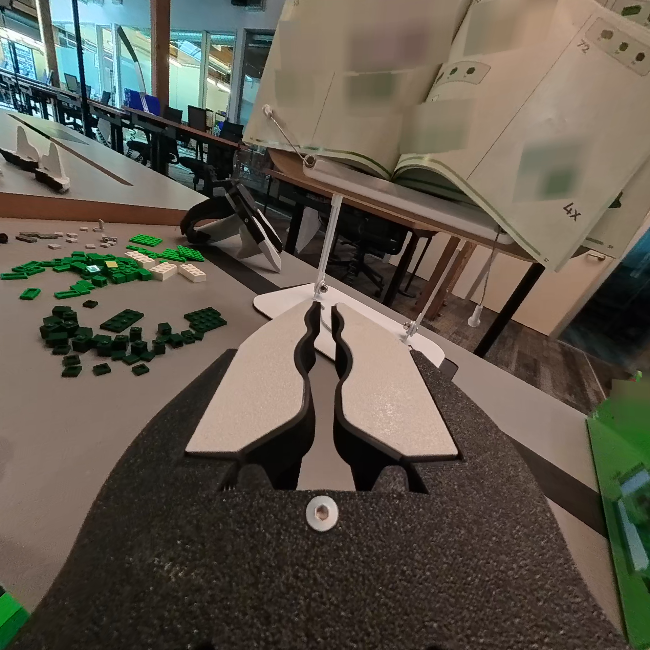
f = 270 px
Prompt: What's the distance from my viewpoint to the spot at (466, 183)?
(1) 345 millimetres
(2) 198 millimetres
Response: 2

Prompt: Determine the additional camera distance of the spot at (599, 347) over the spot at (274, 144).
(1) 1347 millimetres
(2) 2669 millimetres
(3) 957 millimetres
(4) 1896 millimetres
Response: 2

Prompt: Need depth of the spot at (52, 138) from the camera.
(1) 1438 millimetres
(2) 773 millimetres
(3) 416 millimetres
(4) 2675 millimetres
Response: 2

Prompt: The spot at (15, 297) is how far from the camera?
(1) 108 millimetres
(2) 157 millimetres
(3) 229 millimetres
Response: 3

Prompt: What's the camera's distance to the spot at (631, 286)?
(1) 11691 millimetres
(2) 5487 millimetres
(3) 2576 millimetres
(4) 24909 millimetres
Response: 3

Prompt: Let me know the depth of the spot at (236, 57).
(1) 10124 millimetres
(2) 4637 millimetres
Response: 2

